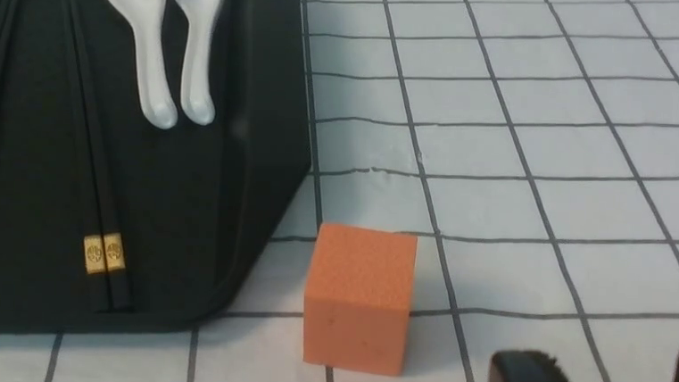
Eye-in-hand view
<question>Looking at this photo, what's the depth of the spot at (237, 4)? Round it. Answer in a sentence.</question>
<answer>The range from the camera to the spot at (237, 4) is 48 cm.</answer>
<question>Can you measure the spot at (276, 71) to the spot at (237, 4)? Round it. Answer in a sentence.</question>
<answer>distance from the spot at (276, 71) to the spot at (237, 4) is roughly 9 cm</answer>
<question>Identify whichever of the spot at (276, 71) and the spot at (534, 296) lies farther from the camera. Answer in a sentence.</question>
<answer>Between the spot at (276, 71) and the spot at (534, 296), the greater distance from the camera belongs to the spot at (276, 71).</answer>
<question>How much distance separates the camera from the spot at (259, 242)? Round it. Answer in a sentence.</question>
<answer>The photo places the spot at (259, 242) at a depth of 33 cm.</answer>
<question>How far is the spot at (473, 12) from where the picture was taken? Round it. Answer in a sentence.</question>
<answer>The estimated depth of the spot at (473, 12) from the camera is 53 cm.</answer>
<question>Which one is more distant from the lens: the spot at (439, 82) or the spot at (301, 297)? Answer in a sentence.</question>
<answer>For the spot at (439, 82) versus the spot at (301, 297), the deeper object is the spot at (439, 82).</answer>
